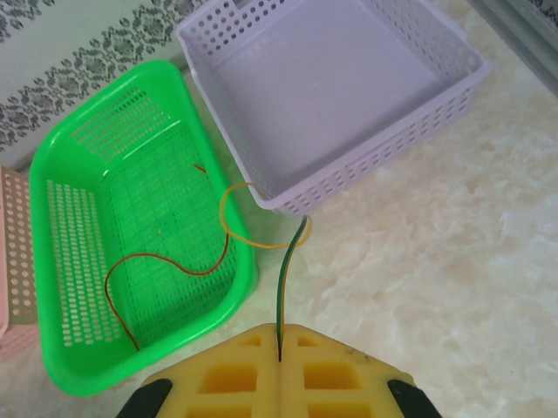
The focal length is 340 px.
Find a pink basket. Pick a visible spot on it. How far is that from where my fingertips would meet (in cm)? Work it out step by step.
Where the fingertips would meet: pixel (281, 342), depth ~ 9.3 cm
Pink basket: pixel (18, 302), depth ~ 45.0 cm
Ahead = object depth - fingertip depth = 45.0 - 9.3 = 35.7 cm
Right of the fingertips ~ -34.6 cm
Down from the fingertips ~ 8.4 cm
Total distance = sqrt(ahead**2 + right**2 + down**2) = sqrt(35.7**2 + (-34.6)**2 + 8.4**2) = 50.4 cm
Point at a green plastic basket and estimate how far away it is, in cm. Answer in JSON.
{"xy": [119, 191], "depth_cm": 53.7}
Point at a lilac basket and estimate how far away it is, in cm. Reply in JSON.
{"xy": [320, 89], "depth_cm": 45.8}
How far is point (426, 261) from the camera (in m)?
0.346
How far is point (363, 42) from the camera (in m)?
0.457
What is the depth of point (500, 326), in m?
0.306
